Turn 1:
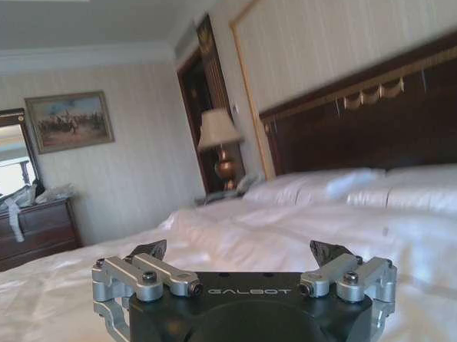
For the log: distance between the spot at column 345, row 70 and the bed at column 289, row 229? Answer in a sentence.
A straight line from the spot at column 345, row 70 to the bed at column 289, row 229 would be 3.8 feet long.
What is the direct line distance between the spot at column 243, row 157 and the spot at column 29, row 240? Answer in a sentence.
The direct distance between the spot at column 243, row 157 and the spot at column 29, row 240 works out to 7.0 feet.
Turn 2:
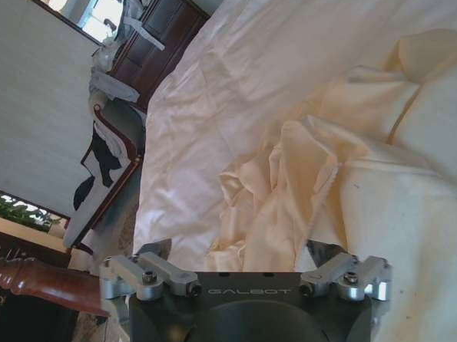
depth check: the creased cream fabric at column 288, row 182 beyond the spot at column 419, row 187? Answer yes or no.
Yes.
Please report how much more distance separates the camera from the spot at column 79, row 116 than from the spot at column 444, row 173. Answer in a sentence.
The camera's distance to the spot at column 79, row 116 is greater than its distance to the spot at column 444, row 173 by 10.8 feet.
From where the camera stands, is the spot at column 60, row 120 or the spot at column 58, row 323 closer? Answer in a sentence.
Comparing the spot at column 60, row 120 with the spot at column 58, row 323, the nearer to the camera is the spot at column 58, row 323.
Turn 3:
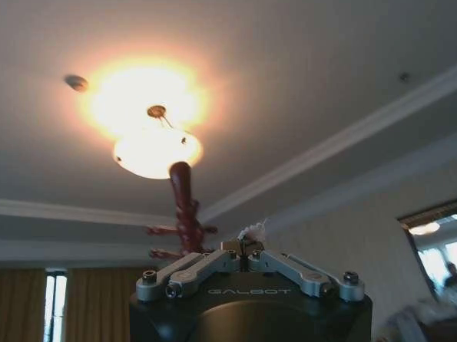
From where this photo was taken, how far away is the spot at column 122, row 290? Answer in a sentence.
The spot at column 122, row 290 sits 15.9 feet from the camera.
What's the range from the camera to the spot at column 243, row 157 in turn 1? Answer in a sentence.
The z-distance from the camera to the spot at column 243, row 157 in turn 1 is 9.4 feet.
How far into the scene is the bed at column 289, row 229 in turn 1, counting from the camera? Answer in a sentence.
The bed at column 289, row 229 in turn 1 appears at a camera distance of 2.8 feet.
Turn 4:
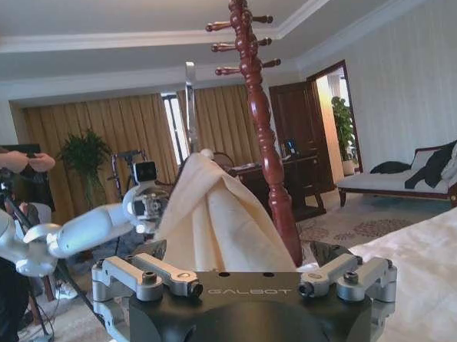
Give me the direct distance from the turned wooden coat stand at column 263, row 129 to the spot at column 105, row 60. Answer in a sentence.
The 3D distance between the turned wooden coat stand at column 263, row 129 and the spot at column 105, row 60 comes to 11.1 feet.
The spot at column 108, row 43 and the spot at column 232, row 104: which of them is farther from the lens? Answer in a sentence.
Of the spot at column 108, row 43 and the spot at column 232, row 104, the one farther from the camera is the spot at column 232, row 104.
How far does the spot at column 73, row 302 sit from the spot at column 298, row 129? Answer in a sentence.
In the real scene, the spot at column 298, row 129 and the spot at column 73, row 302 are separated by 13.8 feet, point to point.
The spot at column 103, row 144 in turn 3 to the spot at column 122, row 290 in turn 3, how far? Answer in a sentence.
Measured in 3D, the distance from the spot at column 103, row 144 in turn 3 to the spot at column 122, row 290 in turn 3 is 11.0 feet.
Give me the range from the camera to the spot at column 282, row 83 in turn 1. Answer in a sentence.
The depth of the spot at column 282, row 83 in turn 1 is 7.0 feet.
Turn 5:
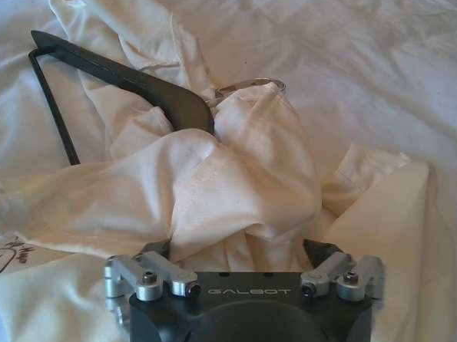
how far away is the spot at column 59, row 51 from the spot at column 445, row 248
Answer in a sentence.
The actual distance between the spot at column 445, row 248 and the spot at column 59, row 51 is close to 1.4 feet.
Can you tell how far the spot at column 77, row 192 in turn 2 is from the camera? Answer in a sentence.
The spot at column 77, row 192 in turn 2 lies at roughly 12.8 feet from the camera.
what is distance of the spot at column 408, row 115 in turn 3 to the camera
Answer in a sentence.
Seen from the camera, the spot at column 408, row 115 in turn 3 lies at a depth of 8.3 feet.
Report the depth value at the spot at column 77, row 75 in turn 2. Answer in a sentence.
Measured from the camera, the spot at column 77, row 75 in turn 2 is 10.8 feet away.
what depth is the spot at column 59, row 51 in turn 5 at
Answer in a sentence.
Looking through the camera, the spot at column 59, row 51 in turn 5 is about 1.1 feet away.
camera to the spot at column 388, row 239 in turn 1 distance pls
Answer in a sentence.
The range from the camera to the spot at column 388, row 239 in turn 1 is 2.1 feet.
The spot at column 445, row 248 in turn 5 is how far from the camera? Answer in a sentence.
From where the picture was taken, the spot at column 445, row 248 in turn 5 is about 0.8 feet away.
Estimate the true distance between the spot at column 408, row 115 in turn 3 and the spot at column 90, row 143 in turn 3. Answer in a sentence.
The direct distance between the spot at column 408, row 115 in turn 3 and the spot at column 90, row 143 in turn 3 works out to 8.6 feet.
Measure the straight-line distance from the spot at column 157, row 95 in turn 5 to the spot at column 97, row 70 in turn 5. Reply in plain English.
Straight-line distance, the spot at column 157, row 95 in turn 5 to the spot at column 97, row 70 in turn 5: 0.3 feet.
